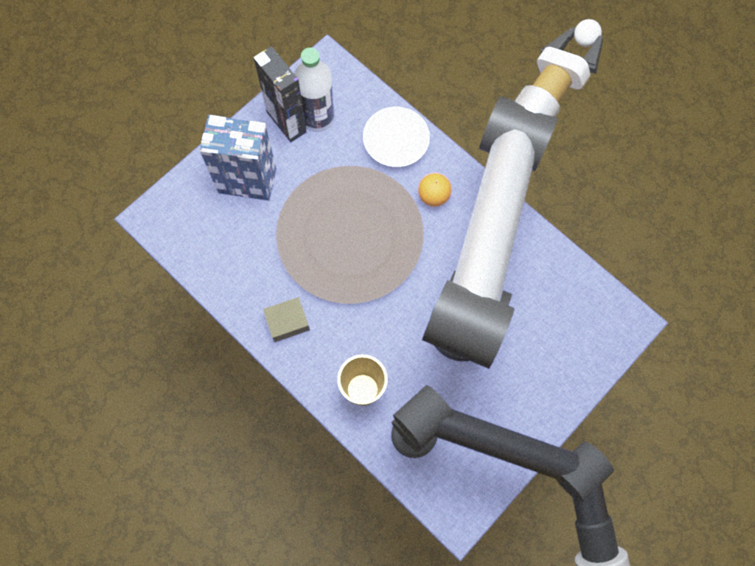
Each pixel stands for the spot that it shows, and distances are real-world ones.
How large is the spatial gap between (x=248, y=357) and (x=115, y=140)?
83.7cm

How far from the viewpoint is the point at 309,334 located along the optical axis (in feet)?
4.456

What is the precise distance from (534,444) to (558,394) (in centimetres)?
26.5

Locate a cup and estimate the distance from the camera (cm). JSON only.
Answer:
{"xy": [362, 379], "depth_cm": 133.1}

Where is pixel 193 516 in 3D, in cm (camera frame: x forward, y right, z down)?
(211.8, -50.4, 63.9)

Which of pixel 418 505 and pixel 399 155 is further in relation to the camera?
pixel 399 155

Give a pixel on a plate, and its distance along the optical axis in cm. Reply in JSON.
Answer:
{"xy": [349, 234], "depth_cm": 141.1}

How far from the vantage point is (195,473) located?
2.152m

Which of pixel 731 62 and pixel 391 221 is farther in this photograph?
pixel 731 62

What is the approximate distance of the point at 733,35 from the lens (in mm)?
2607

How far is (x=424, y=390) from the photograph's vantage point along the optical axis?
42.34 inches

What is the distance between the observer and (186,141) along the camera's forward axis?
2.458 metres

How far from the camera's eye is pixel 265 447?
2.176 meters

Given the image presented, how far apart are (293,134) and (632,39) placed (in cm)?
162.2

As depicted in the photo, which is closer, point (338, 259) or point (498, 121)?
point (498, 121)

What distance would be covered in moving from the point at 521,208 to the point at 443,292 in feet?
0.738

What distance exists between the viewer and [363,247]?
1.404 m

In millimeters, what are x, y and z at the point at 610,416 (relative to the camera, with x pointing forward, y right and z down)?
(2216, 667, 381)

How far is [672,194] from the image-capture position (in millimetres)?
2427
